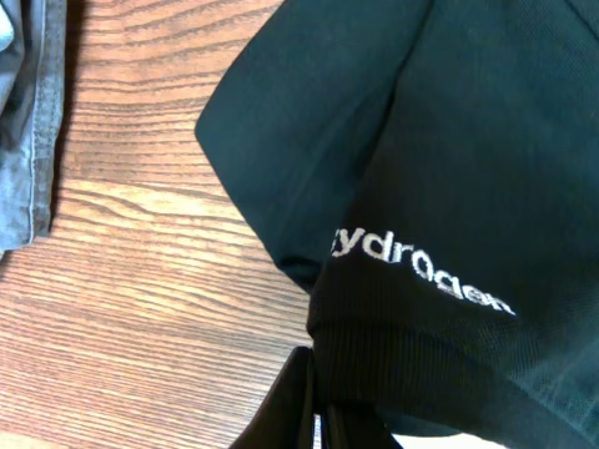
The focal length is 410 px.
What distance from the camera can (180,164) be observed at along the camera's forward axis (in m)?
0.207

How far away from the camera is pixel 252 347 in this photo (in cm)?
21.3

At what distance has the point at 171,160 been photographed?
208mm

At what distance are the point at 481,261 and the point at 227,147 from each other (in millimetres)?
119

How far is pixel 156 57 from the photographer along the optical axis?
202 mm

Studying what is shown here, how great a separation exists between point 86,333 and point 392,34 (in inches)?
8.81

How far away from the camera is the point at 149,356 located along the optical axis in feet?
0.749

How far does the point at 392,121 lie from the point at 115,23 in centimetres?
14.7

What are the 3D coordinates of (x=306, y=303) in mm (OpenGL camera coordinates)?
(4, -39, -202)

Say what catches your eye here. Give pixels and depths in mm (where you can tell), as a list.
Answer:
- white lettering (419,270)
- grey folded garments (9,125): 188 mm

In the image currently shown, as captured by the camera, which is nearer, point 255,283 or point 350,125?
point 350,125

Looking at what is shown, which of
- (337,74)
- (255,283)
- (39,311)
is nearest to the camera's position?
(337,74)

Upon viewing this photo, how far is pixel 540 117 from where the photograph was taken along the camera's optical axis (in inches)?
5.76

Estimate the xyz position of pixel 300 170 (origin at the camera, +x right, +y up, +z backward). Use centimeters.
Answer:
(0.0, 2.3, -17.5)

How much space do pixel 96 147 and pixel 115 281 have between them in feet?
0.236

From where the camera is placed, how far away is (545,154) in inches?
5.79

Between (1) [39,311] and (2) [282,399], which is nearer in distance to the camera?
(2) [282,399]

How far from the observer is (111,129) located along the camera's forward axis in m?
0.213
